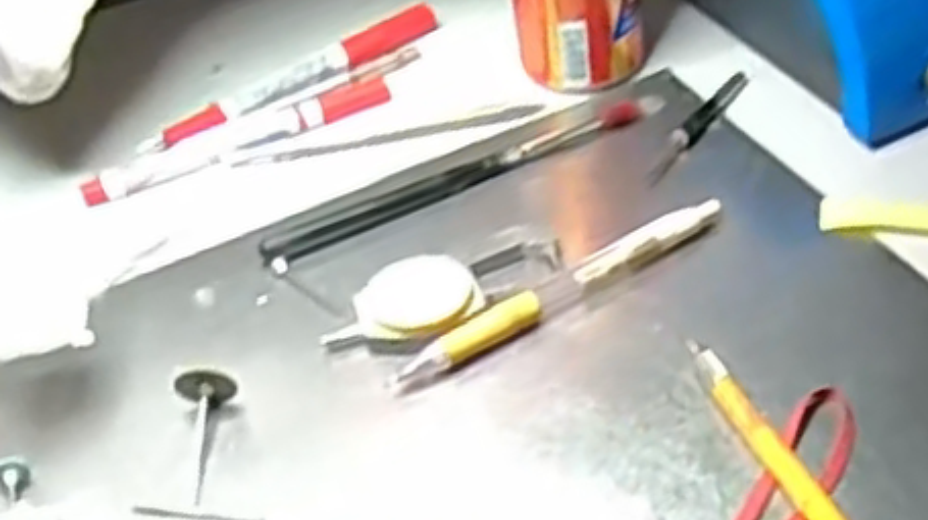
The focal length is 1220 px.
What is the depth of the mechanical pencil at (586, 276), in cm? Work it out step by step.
Edge pixels: (391, 380), (721, 204)
Physical span across the line of sight ~ 13.4 cm
Span in the image = sqrt((721 - 391)**2 + (380 - 204)**2) = 374 px
Depth = focal length * physical span / span in the image = 1220 * 13.4 / 374 = 43.7 cm
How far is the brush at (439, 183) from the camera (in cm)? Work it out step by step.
Edge pixels: (262, 263), (659, 106)
Physical span across the line of sight ~ 17.5 cm
Span in the image = sqrt((659 - 262)**2 + (263 - 106)**2) = 427 px
Depth = focal length * physical span / span in the image = 1220 * 17.5 / 427 = 50.0 cm
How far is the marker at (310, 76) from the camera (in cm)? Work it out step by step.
Edge pixels: (160, 143), (435, 14)
Physical span across the line of sight ~ 14.0 cm
Span in the image = sqrt((435 - 160)**2 + (143 - 14)**2) = 304 px
Depth = focal length * physical span / span in the image = 1220 * 14.0 / 304 = 56.2 cm
